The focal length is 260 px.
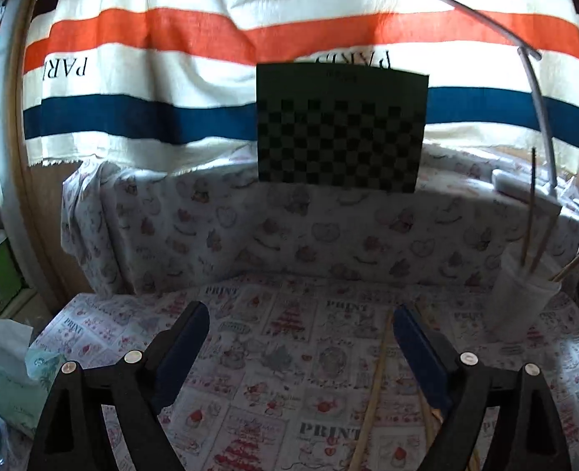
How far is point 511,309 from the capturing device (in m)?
0.21

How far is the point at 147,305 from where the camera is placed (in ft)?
1.08

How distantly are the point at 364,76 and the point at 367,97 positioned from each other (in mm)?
21

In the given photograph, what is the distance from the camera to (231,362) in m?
0.23

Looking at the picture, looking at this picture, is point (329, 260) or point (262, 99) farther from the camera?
point (329, 260)

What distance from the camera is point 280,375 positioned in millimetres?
220

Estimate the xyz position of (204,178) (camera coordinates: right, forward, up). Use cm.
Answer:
(-11.1, 31.5, 7.5)

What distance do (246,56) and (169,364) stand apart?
1.085ft

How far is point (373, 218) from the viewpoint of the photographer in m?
0.30

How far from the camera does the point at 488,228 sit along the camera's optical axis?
27.2 centimetres

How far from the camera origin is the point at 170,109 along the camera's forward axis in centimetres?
29.1

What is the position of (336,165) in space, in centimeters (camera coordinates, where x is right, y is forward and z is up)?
(4.9, 25.5, 7.3)

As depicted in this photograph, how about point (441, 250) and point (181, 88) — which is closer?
point (181, 88)

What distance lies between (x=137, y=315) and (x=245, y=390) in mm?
190

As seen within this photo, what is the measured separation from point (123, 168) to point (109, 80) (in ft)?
0.49

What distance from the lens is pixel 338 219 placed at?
307 mm

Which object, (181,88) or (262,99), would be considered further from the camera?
(181,88)

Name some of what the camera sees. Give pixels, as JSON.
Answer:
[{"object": "tissue pack", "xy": [5, 377]}]
